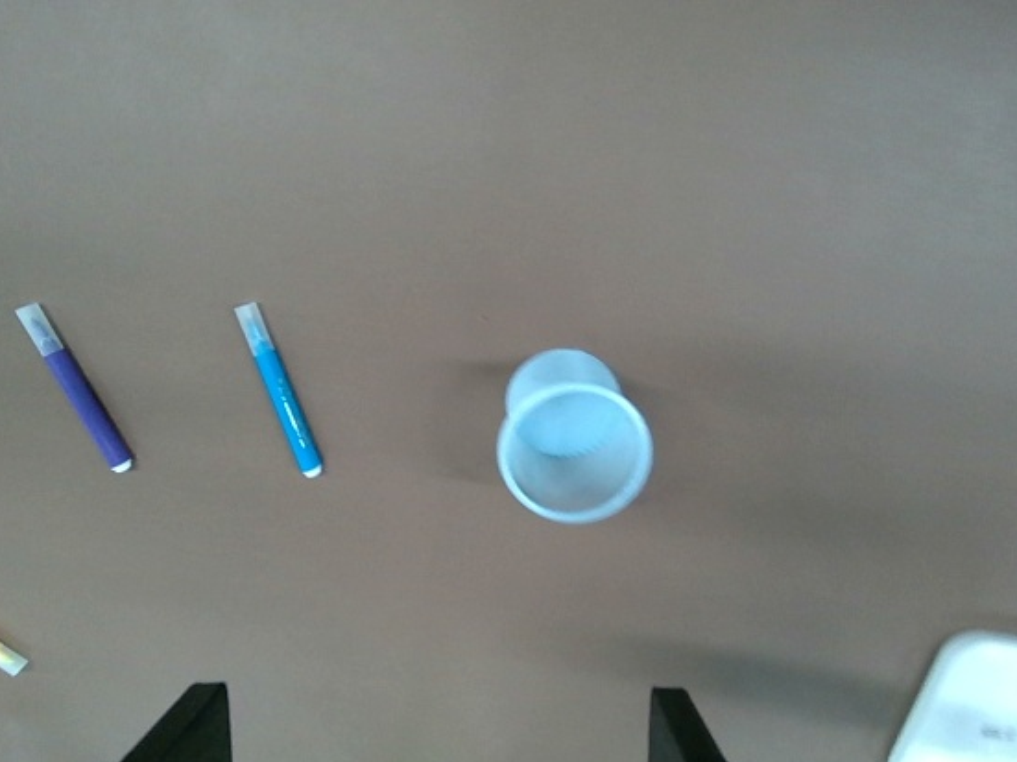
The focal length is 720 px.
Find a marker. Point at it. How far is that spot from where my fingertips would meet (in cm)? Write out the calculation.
Where the fingertips would meet: pixel (448, 705), depth ~ 16.4 cm
Marker: pixel (58, 358), depth ~ 50.4 cm
Ahead = object depth - fingertip depth = 50.4 - 16.4 = 34.0 cm
Right of the fingertips ~ -30.0 cm
Down from the fingertips ~ -12.2 cm
Total distance = sqrt(ahead**2 + right**2 + down**2) = sqrt(34.0**2 + (-30.0)**2 + (-12.2)**2) = 47.0 cm
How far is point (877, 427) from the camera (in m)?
0.518
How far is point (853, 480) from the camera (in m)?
0.534
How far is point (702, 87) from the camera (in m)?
0.440
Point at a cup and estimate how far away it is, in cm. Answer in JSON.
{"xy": [574, 441], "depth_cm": 52.2}
